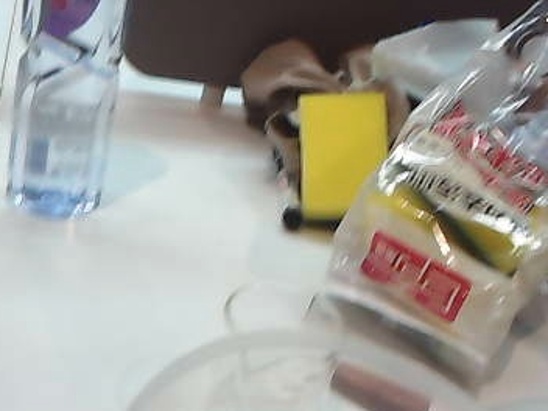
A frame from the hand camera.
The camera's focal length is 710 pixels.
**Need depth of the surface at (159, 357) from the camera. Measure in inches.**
That's 14.9 inches.

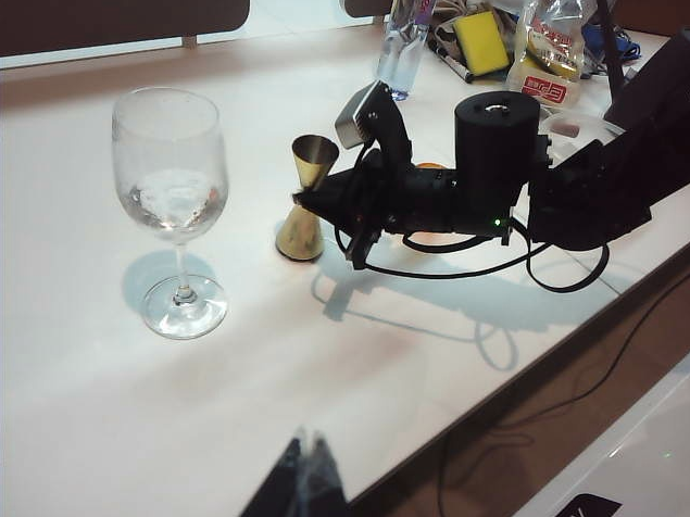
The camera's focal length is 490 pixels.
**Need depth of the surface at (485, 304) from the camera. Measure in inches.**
That's 20.8 inches.

